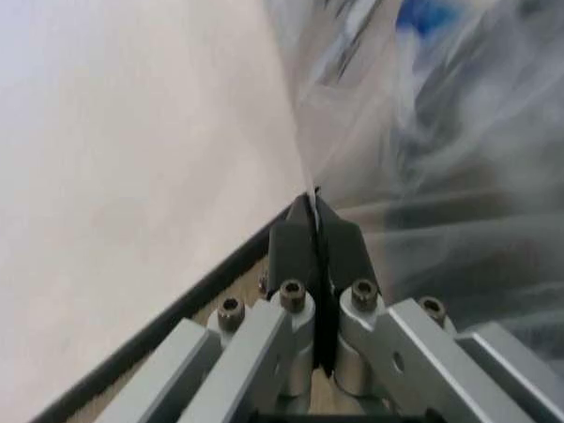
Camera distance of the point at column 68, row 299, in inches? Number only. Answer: 16.7
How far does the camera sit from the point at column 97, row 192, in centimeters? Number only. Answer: 36.1
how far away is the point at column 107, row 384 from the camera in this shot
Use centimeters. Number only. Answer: 56.2
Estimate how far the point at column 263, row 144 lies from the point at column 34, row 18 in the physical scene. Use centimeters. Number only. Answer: 26.0
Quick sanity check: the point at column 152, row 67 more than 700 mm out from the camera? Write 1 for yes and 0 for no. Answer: 0
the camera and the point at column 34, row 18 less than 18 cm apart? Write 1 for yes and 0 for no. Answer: 0
